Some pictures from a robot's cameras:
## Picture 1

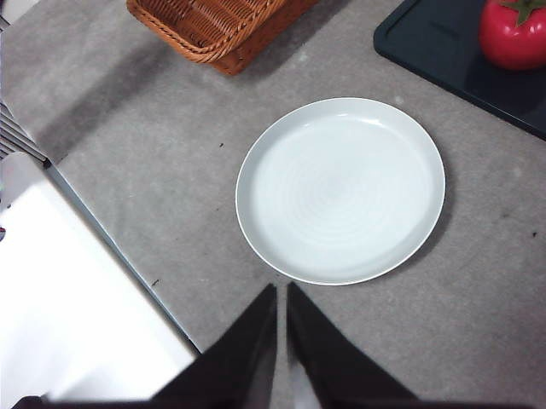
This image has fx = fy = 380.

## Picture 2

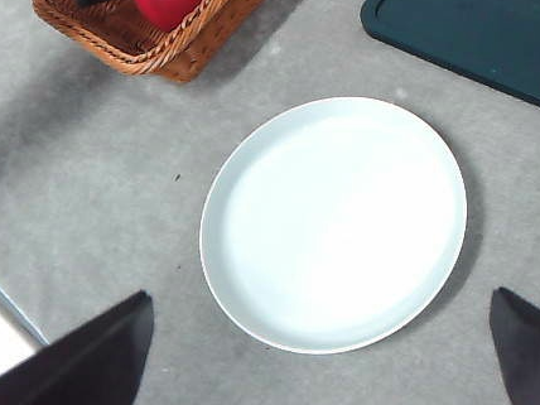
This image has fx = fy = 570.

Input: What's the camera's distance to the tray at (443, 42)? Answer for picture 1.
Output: 391 millimetres.
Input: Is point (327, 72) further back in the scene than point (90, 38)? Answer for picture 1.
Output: No.
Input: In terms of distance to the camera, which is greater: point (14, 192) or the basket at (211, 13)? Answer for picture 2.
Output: Point (14, 192).
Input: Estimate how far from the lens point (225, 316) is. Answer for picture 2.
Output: 398 millimetres.
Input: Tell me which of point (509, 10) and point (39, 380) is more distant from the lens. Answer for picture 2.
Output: Point (509, 10).
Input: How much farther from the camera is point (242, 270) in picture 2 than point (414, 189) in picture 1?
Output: 66 millimetres.
